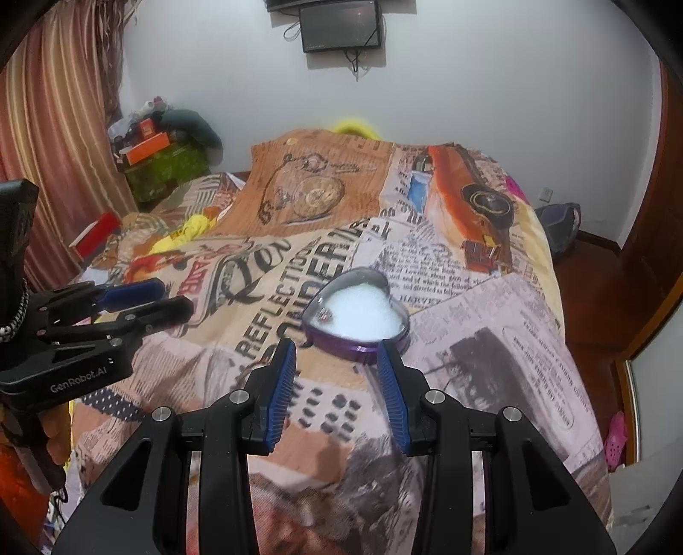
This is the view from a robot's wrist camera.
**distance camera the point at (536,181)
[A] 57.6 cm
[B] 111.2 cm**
B

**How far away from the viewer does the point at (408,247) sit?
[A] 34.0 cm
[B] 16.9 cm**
A

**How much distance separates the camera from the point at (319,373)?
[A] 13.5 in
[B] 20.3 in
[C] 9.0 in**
C

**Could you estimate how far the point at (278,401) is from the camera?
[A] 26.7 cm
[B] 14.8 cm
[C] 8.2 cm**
C

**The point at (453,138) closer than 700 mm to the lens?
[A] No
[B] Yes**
A

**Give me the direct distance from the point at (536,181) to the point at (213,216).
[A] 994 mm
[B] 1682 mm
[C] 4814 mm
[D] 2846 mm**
B

